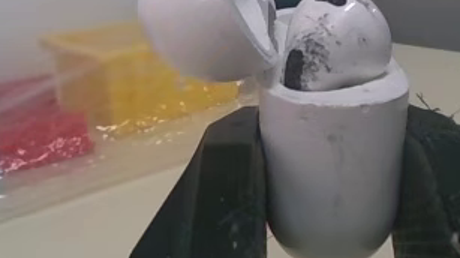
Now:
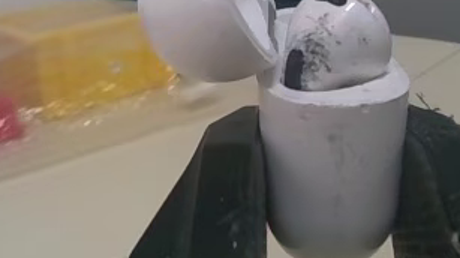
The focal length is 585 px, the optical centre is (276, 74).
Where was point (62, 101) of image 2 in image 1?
[134, 119]
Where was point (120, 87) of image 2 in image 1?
[187, 105]
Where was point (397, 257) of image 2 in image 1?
on the gripper
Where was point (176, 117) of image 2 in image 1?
hidden
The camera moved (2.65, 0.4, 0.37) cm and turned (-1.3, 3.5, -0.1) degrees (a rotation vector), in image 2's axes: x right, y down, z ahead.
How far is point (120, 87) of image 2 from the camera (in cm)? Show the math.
Same point in image 1: (187, 105)
Lens distortion: small
With the camera's turn undone = (187, 105) rotated by (1.3, -3.5, 0.1) degrees = (150, 92)
Parallax in x = 150 − 120 = 30 px
Pixels from centre = 150 − 276 = -126 px
Depth = (focal length × move right − pixels from centre × move ahead) / parallax = (585 × 2.65 − (-126) × 0.37) / 30 = (1550.25 − (-46.62)) / 30 = 1596.87 / 30 = 53.2 cm
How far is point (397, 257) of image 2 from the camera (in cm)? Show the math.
Same point in image 1: it moves with the camera, so can't triangulate
Depth by eye ≈ 8.2 cm
